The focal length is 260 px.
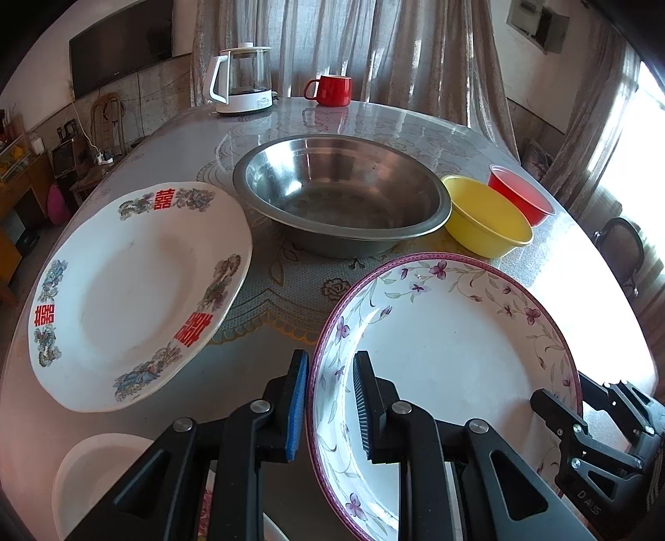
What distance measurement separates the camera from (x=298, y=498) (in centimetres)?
9.6

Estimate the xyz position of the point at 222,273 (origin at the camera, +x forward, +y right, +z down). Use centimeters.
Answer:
(13.7, -6.1, -1.0)

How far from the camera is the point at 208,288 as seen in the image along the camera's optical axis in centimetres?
13.4

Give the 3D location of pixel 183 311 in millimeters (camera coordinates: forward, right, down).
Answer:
(145, -94, 13)

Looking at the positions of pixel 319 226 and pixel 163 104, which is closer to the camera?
pixel 319 226

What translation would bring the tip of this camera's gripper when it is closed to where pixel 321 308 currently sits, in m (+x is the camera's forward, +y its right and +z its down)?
(0.036, -0.006, -0.023)

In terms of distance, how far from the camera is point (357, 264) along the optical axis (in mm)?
194

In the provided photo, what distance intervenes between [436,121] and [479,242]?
2.133ft

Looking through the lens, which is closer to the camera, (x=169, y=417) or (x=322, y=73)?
(x=169, y=417)

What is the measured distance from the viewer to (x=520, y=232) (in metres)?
0.21

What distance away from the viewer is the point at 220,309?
4.58 inches

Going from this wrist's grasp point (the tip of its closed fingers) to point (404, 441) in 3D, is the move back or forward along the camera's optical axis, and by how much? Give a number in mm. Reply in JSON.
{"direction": "back", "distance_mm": 67}

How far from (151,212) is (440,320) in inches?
9.70

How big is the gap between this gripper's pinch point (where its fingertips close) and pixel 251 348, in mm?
48

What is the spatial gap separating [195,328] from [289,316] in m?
0.06

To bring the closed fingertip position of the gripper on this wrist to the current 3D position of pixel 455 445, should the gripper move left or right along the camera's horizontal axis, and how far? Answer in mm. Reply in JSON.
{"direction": "right", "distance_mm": 39}

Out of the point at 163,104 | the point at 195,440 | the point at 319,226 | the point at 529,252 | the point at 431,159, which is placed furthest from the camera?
the point at 163,104

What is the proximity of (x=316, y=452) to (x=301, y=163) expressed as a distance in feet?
0.73

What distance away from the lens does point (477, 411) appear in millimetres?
128

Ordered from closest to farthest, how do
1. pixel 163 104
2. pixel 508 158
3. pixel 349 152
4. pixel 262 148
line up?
pixel 262 148, pixel 349 152, pixel 508 158, pixel 163 104

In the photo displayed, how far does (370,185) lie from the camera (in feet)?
0.75

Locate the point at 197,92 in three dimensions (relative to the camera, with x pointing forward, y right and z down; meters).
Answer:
(1.148, -0.894, -1.333)

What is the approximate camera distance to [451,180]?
234mm

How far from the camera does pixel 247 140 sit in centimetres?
34.0

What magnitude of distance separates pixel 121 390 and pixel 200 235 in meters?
0.12

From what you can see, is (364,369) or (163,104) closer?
(364,369)

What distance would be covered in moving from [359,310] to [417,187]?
0.431 ft
